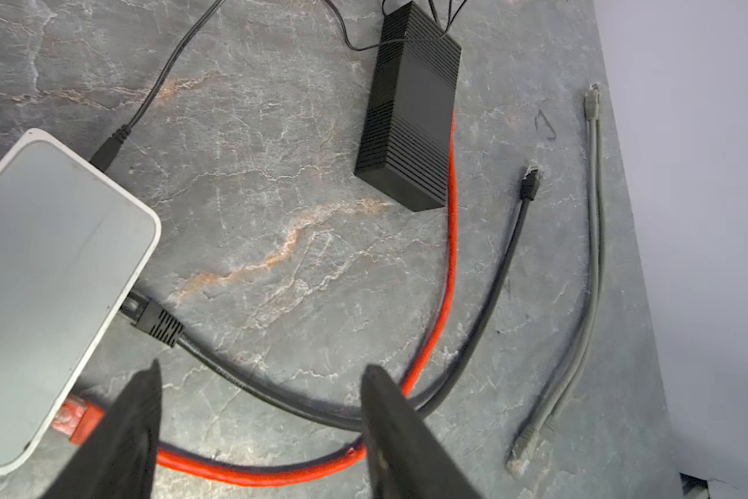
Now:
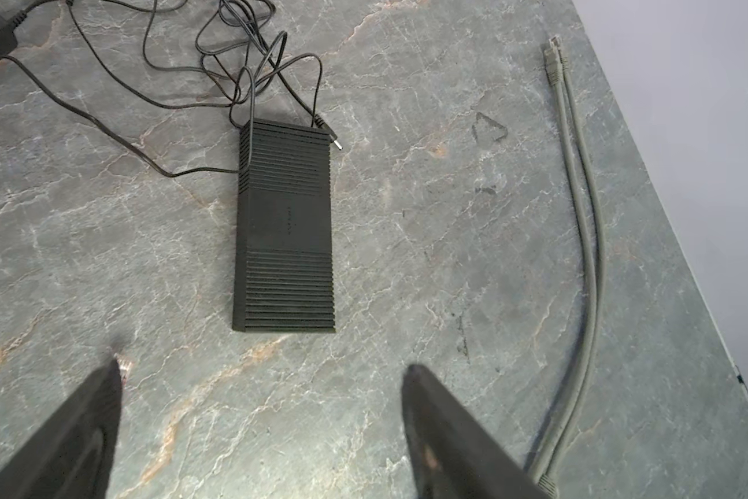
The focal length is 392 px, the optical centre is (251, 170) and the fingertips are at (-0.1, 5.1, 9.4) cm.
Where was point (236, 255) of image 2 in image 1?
[368, 115]
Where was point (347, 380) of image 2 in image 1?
[427, 265]
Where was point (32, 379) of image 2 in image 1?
[194, 124]
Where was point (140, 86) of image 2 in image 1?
out of view
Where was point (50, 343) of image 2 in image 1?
[214, 102]
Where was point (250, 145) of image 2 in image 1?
[407, 22]
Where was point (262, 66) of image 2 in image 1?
out of view
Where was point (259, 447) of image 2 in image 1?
[357, 285]
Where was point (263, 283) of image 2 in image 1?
[400, 141]
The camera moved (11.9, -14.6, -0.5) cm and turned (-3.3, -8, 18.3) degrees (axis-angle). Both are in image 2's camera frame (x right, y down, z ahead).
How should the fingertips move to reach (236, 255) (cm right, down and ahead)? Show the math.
Same point in image 1: (368, 115)
Lens distortion: small
Without the rotation = (368, 115) rotated by (3.3, 8, -18.3) degrees = (403, 43)
Parallax in y = 43 - 255 = -212 px
Pixels from centre = 43 - 170 = -127 px
Depth = (focal length * move down - pixels from centre * move ahead) / parallax = (392 * (-14.6) - (-127) * (-0.5)) / (-212) = (-5723.2 - 63.5) / (-212) = -5786.7 / (-212) = 27.3 cm
Right of the camera ~ -1.0 cm
Down from the camera ~ 5.6 cm
Offset = (right, down, depth) - fingertips = (-1.0, 5.6, 27.3) - (-0.1, 5.1, 9.4) = (-0.9, 0.5, 17.9) cm
Between the fingers? no
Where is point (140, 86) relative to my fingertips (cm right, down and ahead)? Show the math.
Same point in image 1: out of view, so can't triangulate
Estimated depth ~ 29.6 cm
Right of the camera ~ -8.4 cm
Down from the camera ~ -5.9 cm
Offset = (right, down, depth) - fingertips = (-8.4, -5.9, 29.6) - (-0.1, 5.1, 9.4) = (-8.3, -11.0, 20.2) cm
Between the fingers? no
